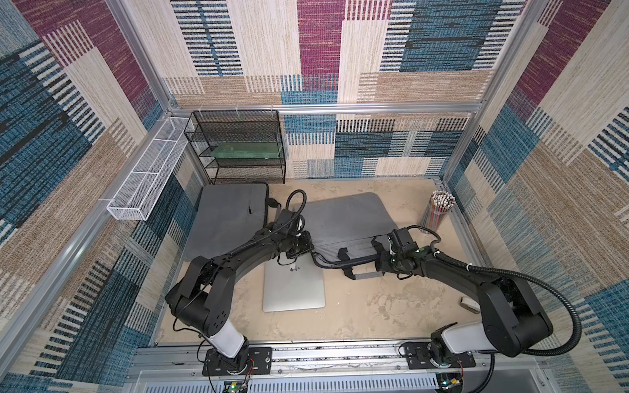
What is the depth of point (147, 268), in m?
0.832
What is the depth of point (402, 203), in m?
1.136
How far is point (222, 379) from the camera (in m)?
0.737
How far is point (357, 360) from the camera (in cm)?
76.1
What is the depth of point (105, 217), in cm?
63.5
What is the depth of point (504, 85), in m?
0.874
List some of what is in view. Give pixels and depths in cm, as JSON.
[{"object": "black wire mesh shelf", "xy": [234, 147], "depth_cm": 99.7}, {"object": "white wire mesh basket", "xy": [132, 200], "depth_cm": 71.2}, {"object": "green mat on shelf", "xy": [222, 149], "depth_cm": 100.7}, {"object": "white slotted cable duct", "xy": [398, 383], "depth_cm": 71.9}]
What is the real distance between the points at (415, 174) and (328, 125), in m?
0.542
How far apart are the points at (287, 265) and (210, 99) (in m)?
0.679
